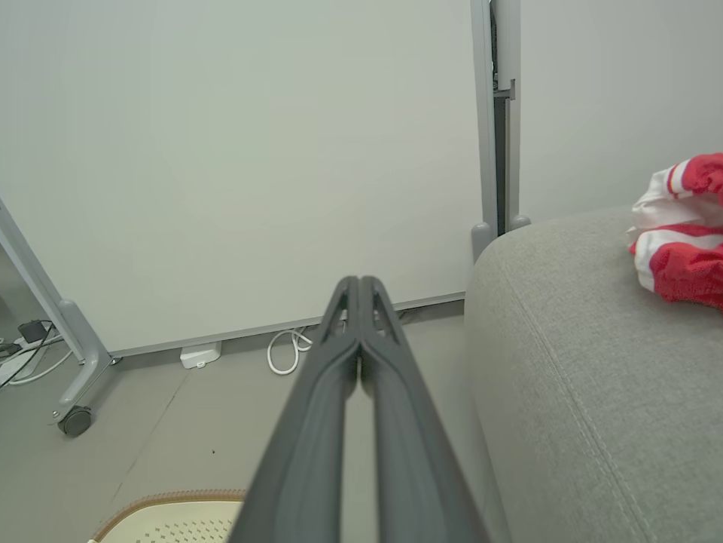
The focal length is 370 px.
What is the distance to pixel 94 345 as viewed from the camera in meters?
0.907

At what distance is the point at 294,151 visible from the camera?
697 millimetres

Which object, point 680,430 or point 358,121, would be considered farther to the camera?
point 358,121

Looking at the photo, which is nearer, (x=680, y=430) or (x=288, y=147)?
(x=680, y=430)

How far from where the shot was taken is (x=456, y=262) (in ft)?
2.681

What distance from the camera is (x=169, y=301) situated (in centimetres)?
86.0

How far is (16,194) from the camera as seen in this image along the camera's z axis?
2.402 feet

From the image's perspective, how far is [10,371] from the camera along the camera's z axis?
3.546 ft

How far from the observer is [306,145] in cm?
69.2

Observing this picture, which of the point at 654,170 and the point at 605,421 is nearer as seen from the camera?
the point at 605,421

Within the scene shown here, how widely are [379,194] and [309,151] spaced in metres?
0.159

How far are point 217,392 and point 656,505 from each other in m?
0.831

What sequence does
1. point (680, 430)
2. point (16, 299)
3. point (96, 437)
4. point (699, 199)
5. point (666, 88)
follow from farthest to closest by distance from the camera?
point (16, 299)
point (96, 437)
point (666, 88)
point (699, 199)
point (680, 430)

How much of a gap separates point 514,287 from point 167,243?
2.318 feet

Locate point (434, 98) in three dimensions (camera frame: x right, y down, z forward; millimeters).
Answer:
(129, -309, 653)

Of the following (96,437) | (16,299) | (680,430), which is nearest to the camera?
(680,430)

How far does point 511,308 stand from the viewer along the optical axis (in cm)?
38.0

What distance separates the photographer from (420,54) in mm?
618

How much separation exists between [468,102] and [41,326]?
147.9cm

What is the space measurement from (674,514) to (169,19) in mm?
831

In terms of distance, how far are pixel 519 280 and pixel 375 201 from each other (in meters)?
0.405

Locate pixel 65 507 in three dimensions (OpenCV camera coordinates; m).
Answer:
(-0.545, 0.436, 0.651)

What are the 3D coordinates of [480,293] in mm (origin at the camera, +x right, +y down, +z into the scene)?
(149, 28, 466)
